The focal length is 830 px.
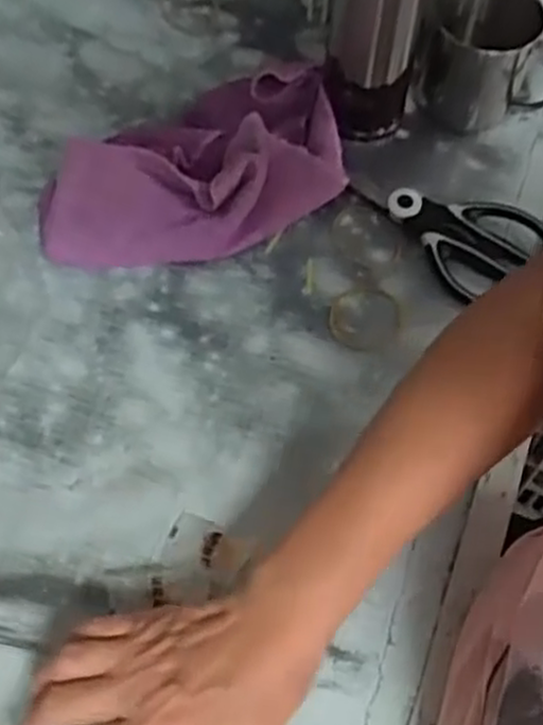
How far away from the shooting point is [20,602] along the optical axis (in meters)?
0.47

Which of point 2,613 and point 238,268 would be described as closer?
point 2,613

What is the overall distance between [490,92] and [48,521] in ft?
1.51

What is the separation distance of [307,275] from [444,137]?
177mm

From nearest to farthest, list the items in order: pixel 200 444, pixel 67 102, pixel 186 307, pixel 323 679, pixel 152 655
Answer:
1. pixel 152 655
2. pixel 323 679
3. pixel 200 444
4. pixel 186 307
5. pixel 67 102

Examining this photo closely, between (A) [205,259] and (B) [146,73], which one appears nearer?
(A) [205,259]

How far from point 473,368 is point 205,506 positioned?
187mm

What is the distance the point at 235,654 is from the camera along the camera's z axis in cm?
38.3

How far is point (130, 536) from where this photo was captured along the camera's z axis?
486 mm

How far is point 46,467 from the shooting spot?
512 millimetres

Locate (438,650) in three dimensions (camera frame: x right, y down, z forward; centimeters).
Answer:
(9.5, 16.4, 45.5)

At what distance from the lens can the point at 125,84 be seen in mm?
691

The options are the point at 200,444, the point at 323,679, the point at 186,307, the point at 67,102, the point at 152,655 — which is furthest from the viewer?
the point at 67,102

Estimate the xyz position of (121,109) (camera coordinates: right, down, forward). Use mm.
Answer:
(-116, -195, 675)

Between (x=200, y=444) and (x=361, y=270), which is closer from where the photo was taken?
(x=200, y=444)

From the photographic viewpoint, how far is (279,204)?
604 mm

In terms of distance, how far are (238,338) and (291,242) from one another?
0.09 m

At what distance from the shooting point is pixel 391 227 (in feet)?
2.00

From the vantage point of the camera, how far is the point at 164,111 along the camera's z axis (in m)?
0.67

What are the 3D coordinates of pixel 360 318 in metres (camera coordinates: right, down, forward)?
(0.061, -0.029, 0.574)

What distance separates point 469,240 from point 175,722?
1.272ft

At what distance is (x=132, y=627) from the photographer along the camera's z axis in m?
0.41

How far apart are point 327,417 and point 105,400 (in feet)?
0.47
